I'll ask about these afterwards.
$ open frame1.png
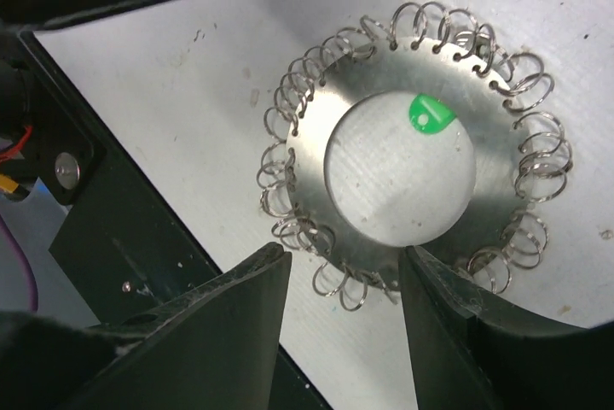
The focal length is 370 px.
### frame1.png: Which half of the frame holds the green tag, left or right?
Right

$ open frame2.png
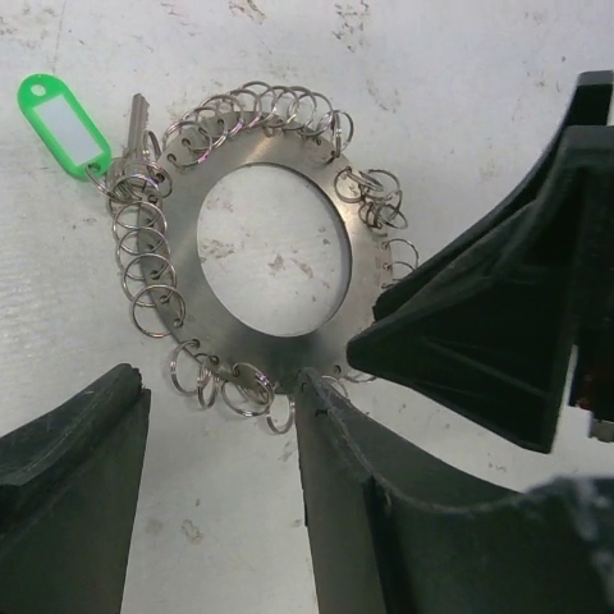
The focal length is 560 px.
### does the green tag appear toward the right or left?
Left

